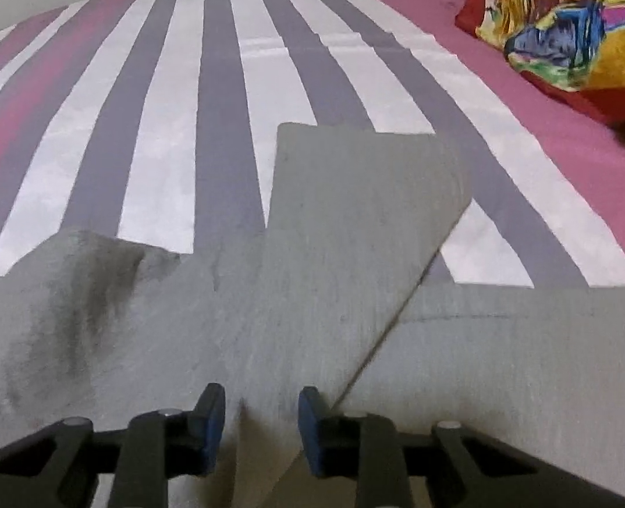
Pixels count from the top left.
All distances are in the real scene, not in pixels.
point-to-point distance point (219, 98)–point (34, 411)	13.0 inches
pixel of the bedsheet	(180, 102)
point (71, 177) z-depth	12.5 inches
